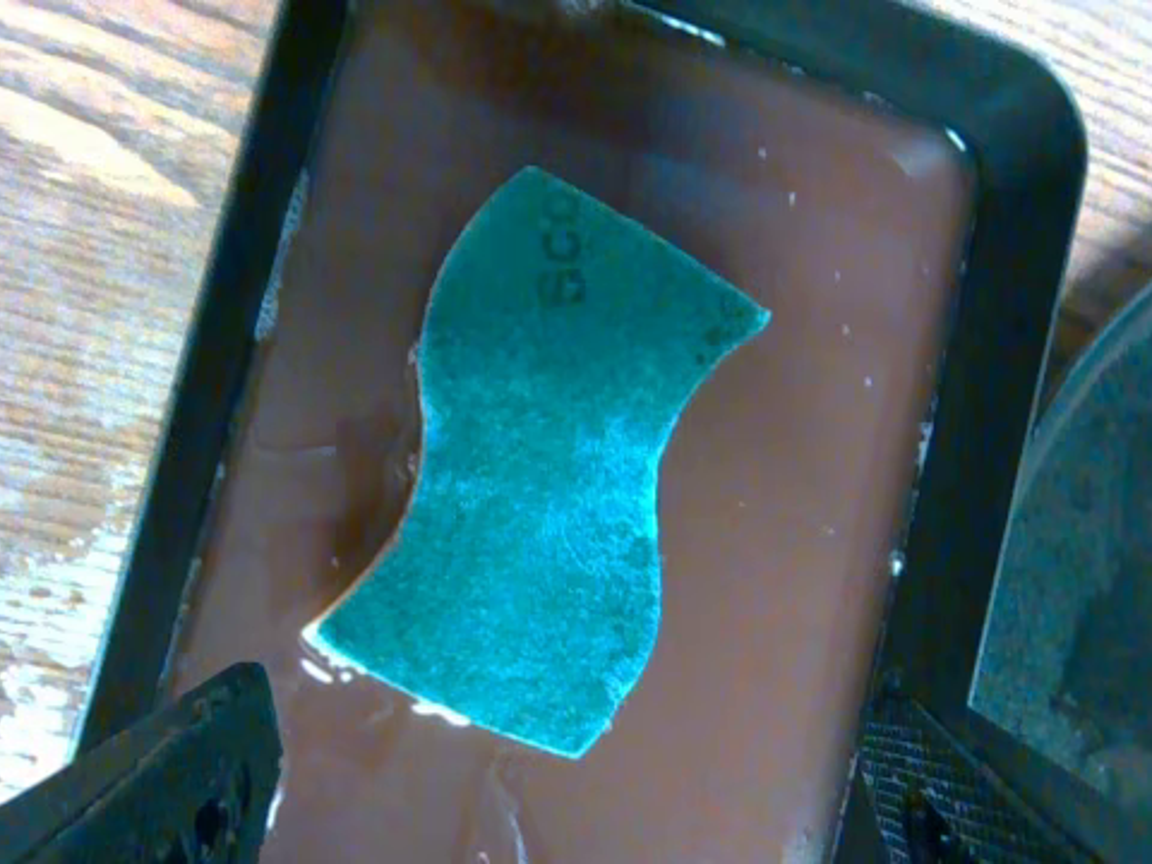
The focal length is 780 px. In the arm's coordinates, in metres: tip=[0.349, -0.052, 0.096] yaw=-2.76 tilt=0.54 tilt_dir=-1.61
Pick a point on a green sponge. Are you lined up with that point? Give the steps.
Green sponge: pixel (495, 615)
Spot straight below the gripper: (484, 599)
Error right in the picture: about 0.002 m
Error up in the picture: about -0.003 m
Picture right, in the arm's axes = (cos(yaw), sin(yaw)) = (cos(-2.76), sin(-2.76)) = (-0.928, -0.372)
Picture up, in the arm's axes = (-sin(yaw), cos(yaw)) = (0.372, -0.928)
Move = error right * picture right + error up * picture up = 0.002 * (-0.928, -0.372) + (-0.003) * (0.372, -0.928) = (-0.003, 0.002) m
Target = tip + move = (0.349, -0.052) + (-0.003, 0.002) = (0.346, -0.050) m
Distance to move = sqrt((-0.003)^2 + 0.002^2) = 0.004 m
Lined up (within 0.02 m)? 0.004 < 0.02, so yes
